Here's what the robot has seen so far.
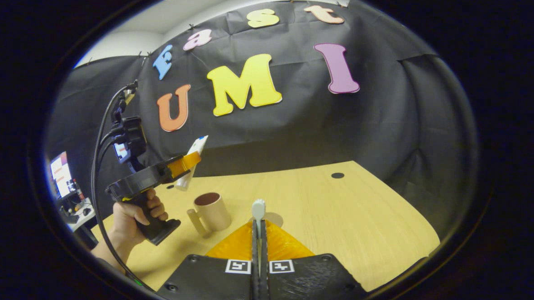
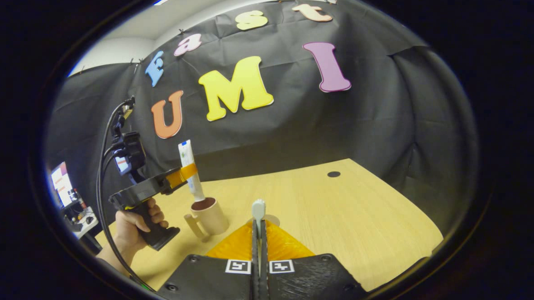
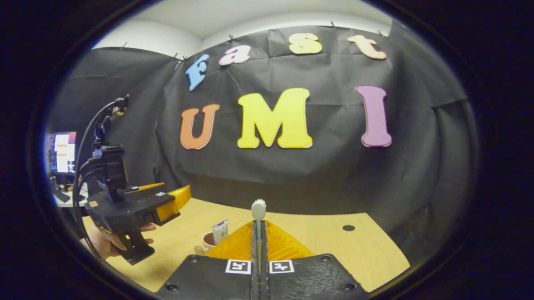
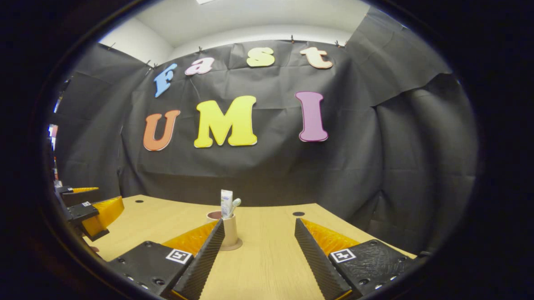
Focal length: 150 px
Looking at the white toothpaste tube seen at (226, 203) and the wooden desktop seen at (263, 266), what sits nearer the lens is the wooden desktop.
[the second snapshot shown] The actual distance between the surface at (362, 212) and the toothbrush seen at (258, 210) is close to 29.8cm.
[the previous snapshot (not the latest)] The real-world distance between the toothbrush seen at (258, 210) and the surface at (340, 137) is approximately 51.9cm.
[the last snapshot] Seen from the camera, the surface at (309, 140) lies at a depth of 68.1cm.
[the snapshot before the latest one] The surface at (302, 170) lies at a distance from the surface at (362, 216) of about 39.9cm.
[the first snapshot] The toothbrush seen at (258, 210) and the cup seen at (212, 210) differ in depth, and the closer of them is the toothbrush.
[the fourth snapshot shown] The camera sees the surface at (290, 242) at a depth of 32.5cm.
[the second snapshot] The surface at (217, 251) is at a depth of 7.3cm.
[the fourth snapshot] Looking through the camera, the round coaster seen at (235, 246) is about 30.0cm away.
